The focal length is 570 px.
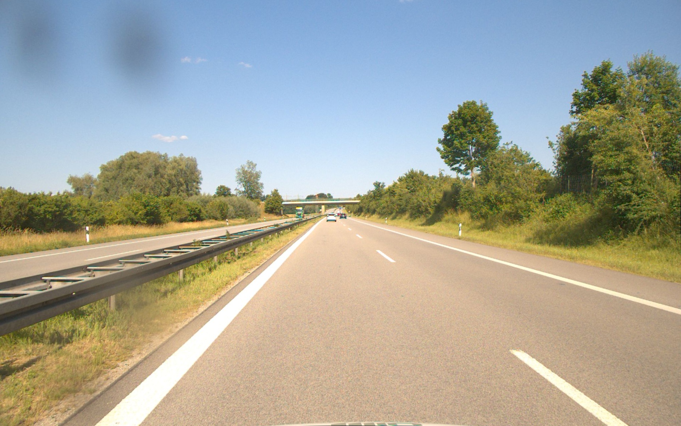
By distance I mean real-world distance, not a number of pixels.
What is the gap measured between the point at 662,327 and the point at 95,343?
733 centimetres

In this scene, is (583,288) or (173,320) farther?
(583,288)

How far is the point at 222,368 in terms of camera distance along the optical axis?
18.2ft

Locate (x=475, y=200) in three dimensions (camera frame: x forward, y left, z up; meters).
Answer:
(51.81, -11.71, 0.77)

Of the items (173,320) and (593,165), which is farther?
(593,165)

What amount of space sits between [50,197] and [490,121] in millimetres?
39784

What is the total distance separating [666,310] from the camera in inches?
369

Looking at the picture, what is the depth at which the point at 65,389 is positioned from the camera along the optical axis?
15.9 ft

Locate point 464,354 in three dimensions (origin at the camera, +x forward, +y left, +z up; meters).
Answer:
(6.33, -1.31, -1.52)

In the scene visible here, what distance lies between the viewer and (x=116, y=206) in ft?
220

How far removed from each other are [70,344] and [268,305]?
142 inches

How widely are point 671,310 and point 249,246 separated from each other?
16.4 metres

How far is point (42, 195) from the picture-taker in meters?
49.8

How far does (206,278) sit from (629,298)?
844 cm

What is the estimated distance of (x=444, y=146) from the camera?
55.3 metres

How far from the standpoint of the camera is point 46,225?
52.1 meters

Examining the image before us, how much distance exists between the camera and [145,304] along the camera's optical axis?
29.7 feet

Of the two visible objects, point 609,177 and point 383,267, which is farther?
point 609,177

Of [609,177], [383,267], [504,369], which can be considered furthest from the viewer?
[609,177]

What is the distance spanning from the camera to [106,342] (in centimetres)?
656

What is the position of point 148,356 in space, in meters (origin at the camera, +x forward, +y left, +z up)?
(6.14, 2.12, -1.50)

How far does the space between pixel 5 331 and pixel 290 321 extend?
3825 millimetres

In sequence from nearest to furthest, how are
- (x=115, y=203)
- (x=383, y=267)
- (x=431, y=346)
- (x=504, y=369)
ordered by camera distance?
1. (x=504, y=369)
2. (x=431, y=346)
3. (x=383, y=267)
4. (x=115, y=203)
